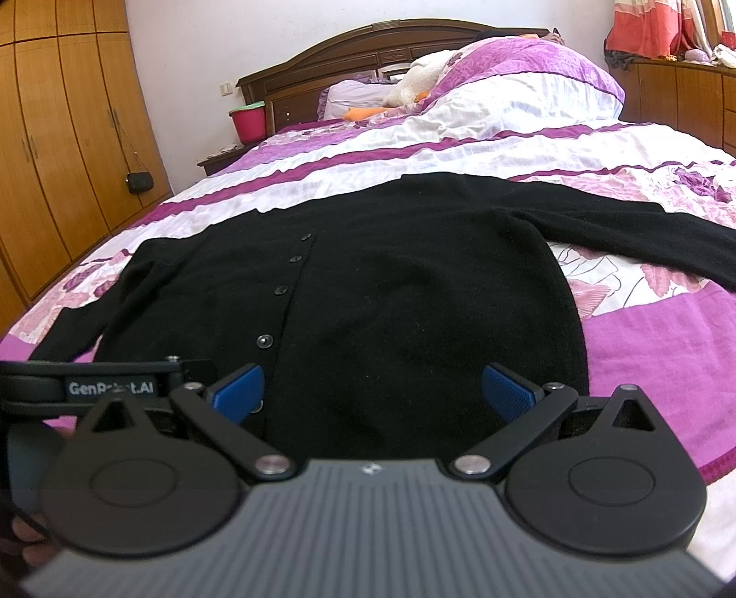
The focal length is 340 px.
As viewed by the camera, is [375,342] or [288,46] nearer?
[375,342]

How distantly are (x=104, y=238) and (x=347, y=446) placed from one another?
7.997ft

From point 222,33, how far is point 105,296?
2.432 meters

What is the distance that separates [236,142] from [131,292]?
230.0 centimetres

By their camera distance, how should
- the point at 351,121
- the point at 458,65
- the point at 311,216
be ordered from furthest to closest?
the point at 351,121 → the point at 458,65 → the point at 311,216

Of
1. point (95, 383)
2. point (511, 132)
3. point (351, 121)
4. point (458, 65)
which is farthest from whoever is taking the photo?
point (351, 121)

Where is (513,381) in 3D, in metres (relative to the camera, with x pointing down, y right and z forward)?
(0.033, 0.048, 0.106)

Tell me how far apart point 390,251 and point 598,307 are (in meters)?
0.179

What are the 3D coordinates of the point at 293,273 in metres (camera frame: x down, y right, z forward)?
(-0.009, -0.072, 0.306)

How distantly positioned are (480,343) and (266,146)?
1642 mm

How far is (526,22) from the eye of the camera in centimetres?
160.8

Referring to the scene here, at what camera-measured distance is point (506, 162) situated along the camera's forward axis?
46.0 cm

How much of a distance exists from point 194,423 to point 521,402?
93mm

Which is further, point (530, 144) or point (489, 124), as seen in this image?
point (489, 124)

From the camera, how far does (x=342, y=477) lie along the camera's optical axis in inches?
2.08

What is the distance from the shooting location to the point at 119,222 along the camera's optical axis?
75.35 inches

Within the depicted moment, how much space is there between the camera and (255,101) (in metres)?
2.062

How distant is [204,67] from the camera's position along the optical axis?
195.4 centimetres

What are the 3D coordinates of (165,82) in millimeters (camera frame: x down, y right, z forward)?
(-1604, -1647, 2002)

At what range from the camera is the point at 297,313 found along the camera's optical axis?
254 mm

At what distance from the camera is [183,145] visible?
7.540ft

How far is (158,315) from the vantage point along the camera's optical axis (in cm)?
30.2

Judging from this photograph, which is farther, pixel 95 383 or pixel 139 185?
pixel 139 185
